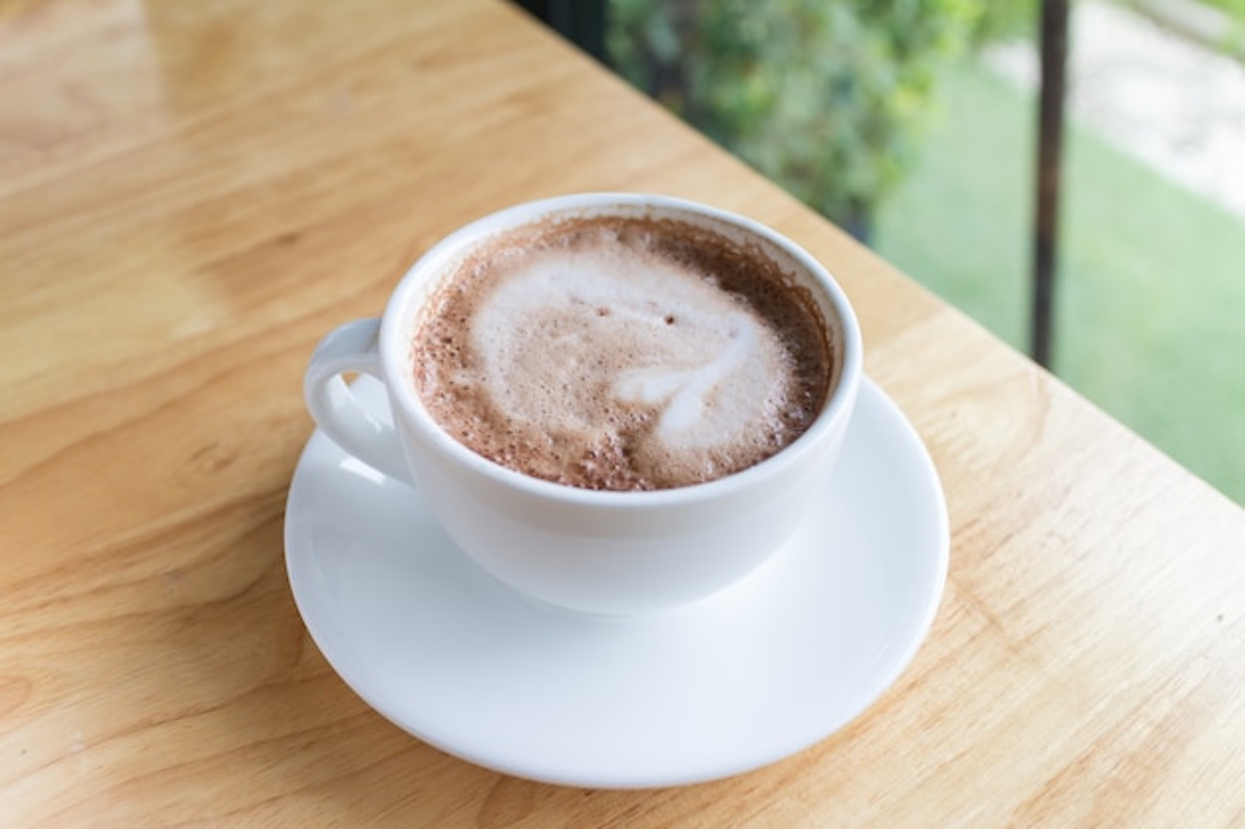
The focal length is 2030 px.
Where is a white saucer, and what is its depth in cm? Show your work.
Pixel: (625, 666)
Endpoints: (315, 637), (929, 619)
Span in pixels = √((929 − 315)² + (637 − 619)²) = 614 px
Real span ≈ 13.0 cm
Distance = focal length × real span ÷ span in pixels = 2030 × 13.0 ÷ 614 = 43.0 cm
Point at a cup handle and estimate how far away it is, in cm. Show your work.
Pixel: (347, 402)
Endpoints: (331, 332), (378, 470)
Span in pixels = √((378 − 331)² + (470 − 332)²) = 146 px
Real span ≈ 3.2 cm
Distance = focal length × real span ÷ span in pixels = 2030 × 3.2 ÷ 146 = 44.5 cm
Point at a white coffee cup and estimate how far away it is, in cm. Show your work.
Pixel: (563, 515)
Endpoints: (309, 400), (822, 488)
Span in pixels = √((822 − 309)² + (488 − 400)²) = 520 px
Real span ≈ 10.6 cm
Distance = focal length × real span ÷ span in pixels = 2030 × 10.6 ÷ 520 = 41.4 cm
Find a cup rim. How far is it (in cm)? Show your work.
Pixel: (581, 494)
Endpoints: (378, 338), (860, 370)
Span in pixels = √((860 − 378)² + (370 − 338)²) = 483 px
Real span ≈ 10.1 cm
Distance = focal length × real span ÷ span in pixels = 2030 × 10.1 ÷ 483 = 42.4 cm
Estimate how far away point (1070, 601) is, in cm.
45.4
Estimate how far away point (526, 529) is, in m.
0.408
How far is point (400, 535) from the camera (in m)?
0.454
